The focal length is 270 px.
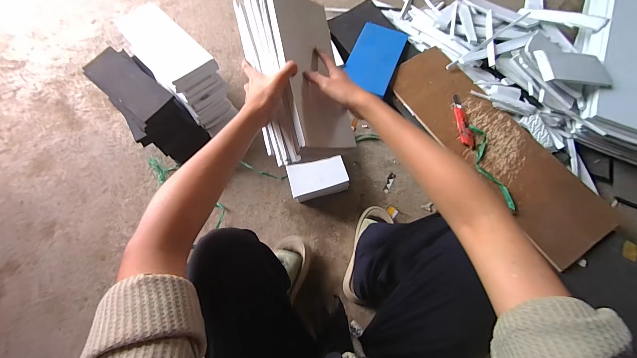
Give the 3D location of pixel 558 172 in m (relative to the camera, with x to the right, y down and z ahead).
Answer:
(0.644, -0.019, 0.734)

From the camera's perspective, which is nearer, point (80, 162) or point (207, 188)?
point (207, 188)

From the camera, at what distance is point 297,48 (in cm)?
46.9

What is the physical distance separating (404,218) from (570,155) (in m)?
0.50

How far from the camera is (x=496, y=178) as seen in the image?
29.02 inches

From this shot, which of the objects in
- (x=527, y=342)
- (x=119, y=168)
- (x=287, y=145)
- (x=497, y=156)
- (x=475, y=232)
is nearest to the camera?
(x=527, y=342)

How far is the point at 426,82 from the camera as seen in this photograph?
860mm

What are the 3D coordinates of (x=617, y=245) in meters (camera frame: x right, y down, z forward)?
(0.741, 0.166, 0.677)

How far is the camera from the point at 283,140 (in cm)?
44.5

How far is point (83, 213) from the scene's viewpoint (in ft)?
2.71

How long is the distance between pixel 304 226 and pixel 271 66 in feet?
1.55

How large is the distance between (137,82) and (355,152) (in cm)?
63.6

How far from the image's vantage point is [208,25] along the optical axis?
1069 millimetres

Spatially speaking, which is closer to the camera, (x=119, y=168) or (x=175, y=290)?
(x=175, y=290)

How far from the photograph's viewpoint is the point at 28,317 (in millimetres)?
718

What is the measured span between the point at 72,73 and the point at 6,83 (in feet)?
0.81

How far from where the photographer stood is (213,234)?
365mm

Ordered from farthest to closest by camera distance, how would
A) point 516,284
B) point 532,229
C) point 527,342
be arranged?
1. point 532,229
2. point 516,284
3. point 527,342

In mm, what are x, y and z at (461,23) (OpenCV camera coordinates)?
(483, -526, 922)

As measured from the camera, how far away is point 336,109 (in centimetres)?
48.3

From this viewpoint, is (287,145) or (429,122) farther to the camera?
(429,122)

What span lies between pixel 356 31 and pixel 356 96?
67.8 cm

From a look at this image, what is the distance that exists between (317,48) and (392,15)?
0.70 metres
